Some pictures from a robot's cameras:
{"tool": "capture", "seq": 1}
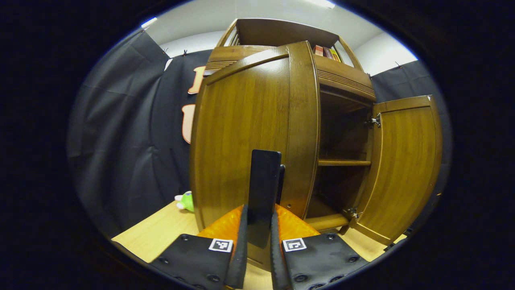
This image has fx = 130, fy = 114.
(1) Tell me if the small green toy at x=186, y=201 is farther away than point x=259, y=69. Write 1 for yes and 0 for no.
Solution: 1
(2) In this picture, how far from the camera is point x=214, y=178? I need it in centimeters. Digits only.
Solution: 25.0
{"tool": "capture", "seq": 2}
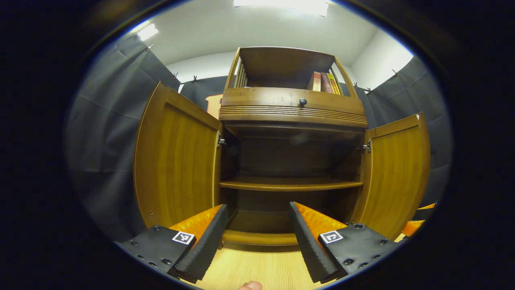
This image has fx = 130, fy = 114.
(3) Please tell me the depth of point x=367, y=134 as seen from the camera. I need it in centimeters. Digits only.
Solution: 36.3
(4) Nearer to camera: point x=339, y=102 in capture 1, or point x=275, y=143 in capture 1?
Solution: point x=275, y=143 in capture 1
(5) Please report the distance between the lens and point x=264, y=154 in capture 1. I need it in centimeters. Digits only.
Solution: 11.4
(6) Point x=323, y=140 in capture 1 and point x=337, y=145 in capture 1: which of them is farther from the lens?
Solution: point x=323, y=140 in capture 1
